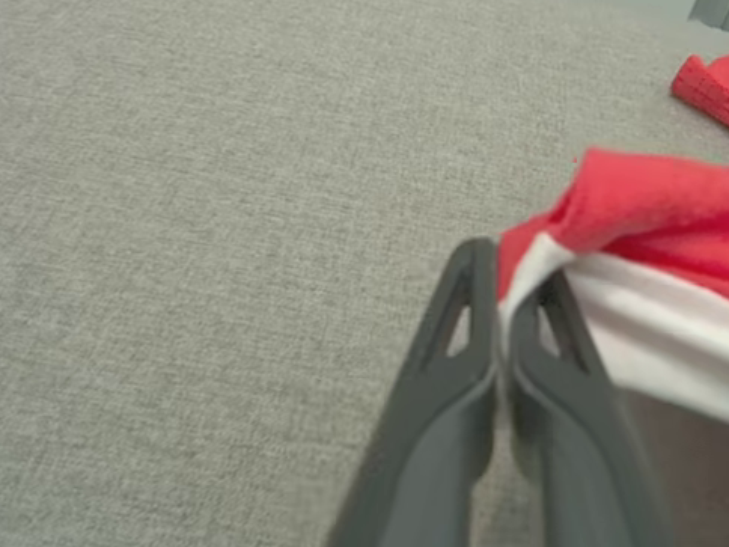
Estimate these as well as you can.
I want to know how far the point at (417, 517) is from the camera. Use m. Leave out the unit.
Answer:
0.066
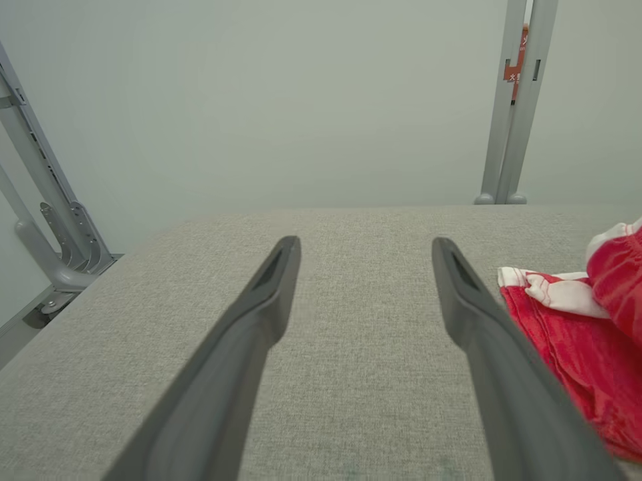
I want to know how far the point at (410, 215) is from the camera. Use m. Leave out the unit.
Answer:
0.379
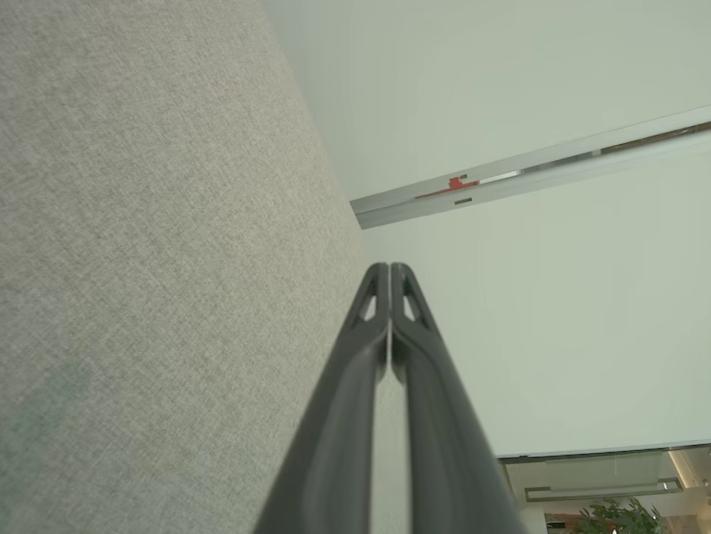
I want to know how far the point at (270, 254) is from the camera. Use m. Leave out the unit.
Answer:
0.260
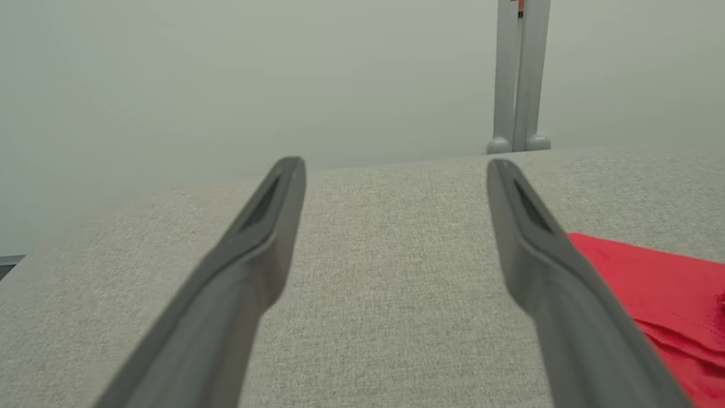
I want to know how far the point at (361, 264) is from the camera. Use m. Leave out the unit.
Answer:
0.322
